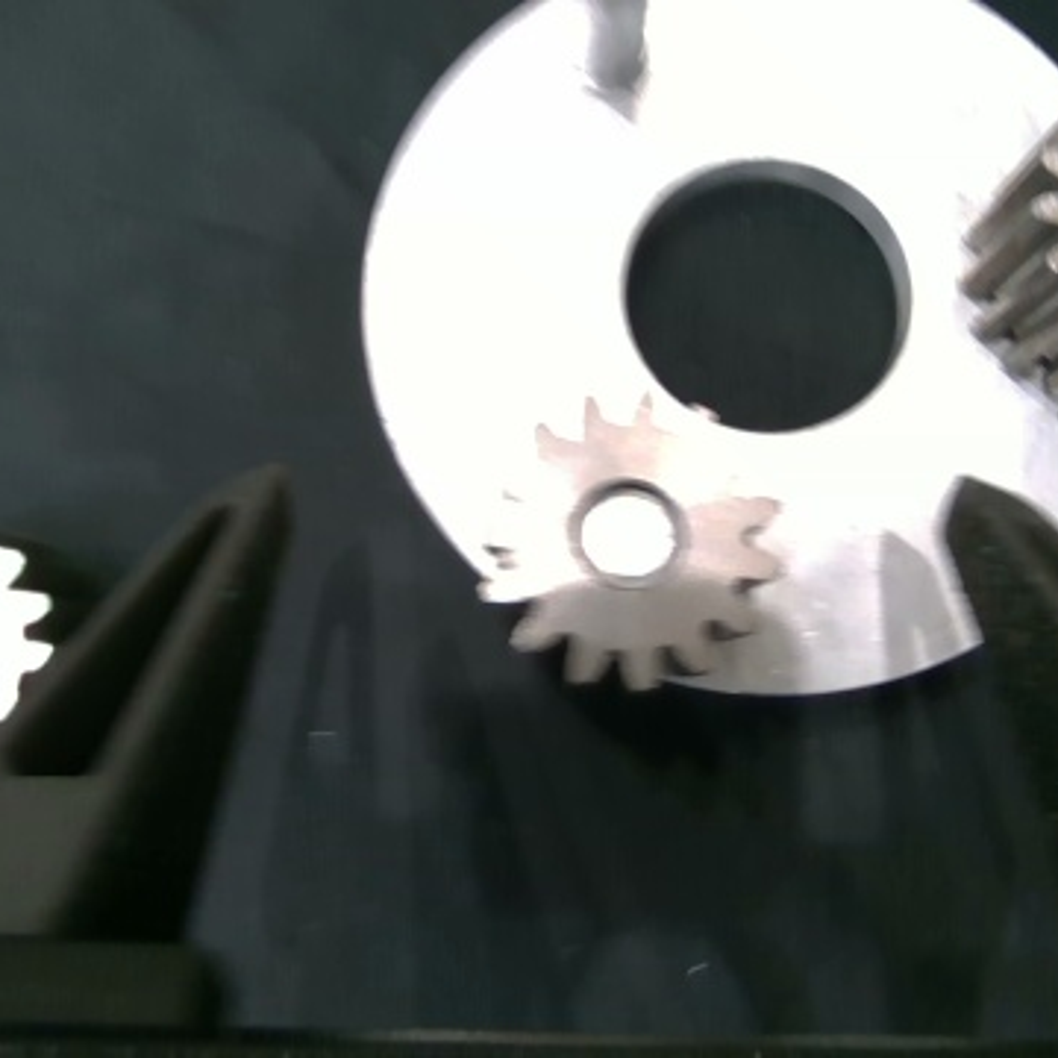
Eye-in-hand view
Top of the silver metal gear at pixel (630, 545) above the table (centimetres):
3.7
